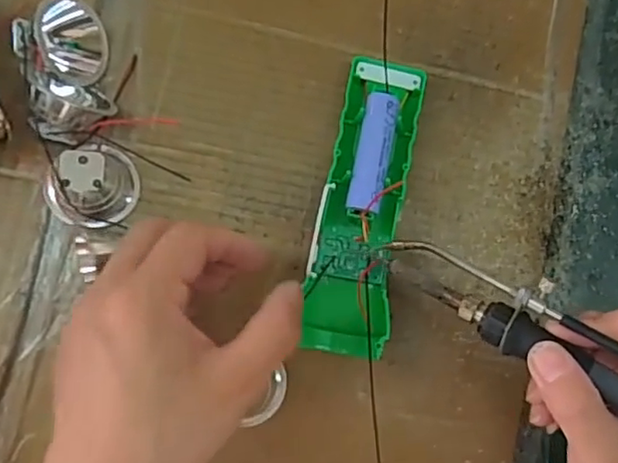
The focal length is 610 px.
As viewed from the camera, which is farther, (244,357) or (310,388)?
(310,388)

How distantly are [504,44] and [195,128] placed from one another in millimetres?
183

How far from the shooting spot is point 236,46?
35.7 cm

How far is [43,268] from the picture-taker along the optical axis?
344 millimetres

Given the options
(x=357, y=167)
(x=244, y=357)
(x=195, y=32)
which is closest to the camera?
(x=244, y=357)

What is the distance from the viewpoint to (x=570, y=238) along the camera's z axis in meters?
0.338

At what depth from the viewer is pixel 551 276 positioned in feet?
1.101

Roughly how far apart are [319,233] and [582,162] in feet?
0.538

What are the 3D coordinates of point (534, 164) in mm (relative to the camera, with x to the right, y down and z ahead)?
(133, -40, 338)

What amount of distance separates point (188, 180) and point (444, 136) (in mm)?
143

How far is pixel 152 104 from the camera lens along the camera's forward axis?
1.162ft

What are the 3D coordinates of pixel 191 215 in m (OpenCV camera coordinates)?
(-0.059, -0.008, 0.348)

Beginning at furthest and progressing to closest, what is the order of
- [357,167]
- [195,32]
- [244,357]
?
[195,32]
[357,167]
[244,357]

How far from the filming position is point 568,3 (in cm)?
34.0

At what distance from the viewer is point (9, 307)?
337mm

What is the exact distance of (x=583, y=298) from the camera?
33.4cm

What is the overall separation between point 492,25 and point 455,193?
4.05 inches

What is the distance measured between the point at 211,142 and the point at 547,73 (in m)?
0.197

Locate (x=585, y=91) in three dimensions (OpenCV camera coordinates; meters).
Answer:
(0.166, -0.084, 0.340)

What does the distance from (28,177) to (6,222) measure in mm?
25

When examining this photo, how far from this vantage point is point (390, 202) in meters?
0.324

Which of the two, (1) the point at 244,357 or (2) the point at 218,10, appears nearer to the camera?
(1) the point at 244,357

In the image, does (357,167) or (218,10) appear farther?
(218,10)
